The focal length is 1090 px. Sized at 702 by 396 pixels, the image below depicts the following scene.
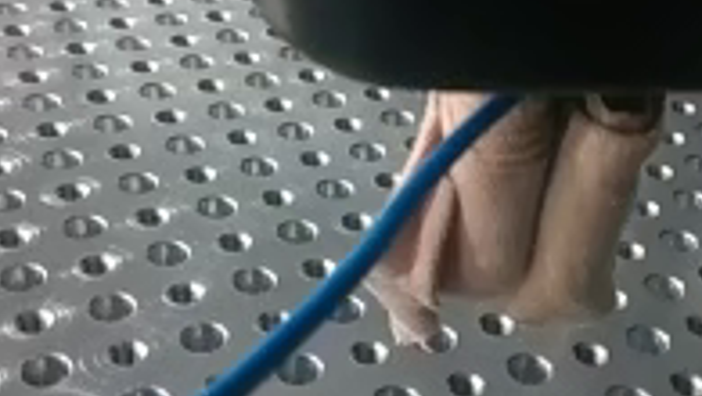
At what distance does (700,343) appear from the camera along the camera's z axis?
220mm

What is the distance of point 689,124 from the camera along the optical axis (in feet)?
0.984

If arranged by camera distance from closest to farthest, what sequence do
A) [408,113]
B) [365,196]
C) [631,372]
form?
1. [631,372]
2. [365,196]
3. [408,113]

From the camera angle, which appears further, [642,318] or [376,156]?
[376,156]

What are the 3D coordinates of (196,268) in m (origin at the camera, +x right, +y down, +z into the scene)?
(-0.032, 0.015, 0.231)

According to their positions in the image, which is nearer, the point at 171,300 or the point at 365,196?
the point at 171,300

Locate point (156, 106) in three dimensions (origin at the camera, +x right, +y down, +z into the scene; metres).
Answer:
(-0.049, -0.024, 0.288)

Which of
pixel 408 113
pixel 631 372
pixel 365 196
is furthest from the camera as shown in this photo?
pixel 408 113

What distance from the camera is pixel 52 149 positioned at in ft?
0.874

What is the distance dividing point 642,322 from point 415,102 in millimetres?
100

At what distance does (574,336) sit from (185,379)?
0.077m

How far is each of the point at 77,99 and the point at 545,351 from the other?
5.55 inches

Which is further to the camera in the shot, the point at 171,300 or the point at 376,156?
the point at 376,156

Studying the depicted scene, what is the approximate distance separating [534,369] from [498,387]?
0.011 m

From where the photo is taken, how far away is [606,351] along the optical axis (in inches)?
8.52

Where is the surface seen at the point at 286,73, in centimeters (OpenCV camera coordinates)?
(-1.8, -3.5, 30.7)

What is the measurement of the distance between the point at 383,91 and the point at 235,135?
47 mm

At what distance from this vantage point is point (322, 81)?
30.6 centimetres

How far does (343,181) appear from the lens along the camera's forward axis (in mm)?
263

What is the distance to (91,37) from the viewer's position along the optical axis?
317mm

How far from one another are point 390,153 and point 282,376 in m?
0.085

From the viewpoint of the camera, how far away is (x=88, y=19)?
327 mm

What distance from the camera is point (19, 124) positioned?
275 millimetres
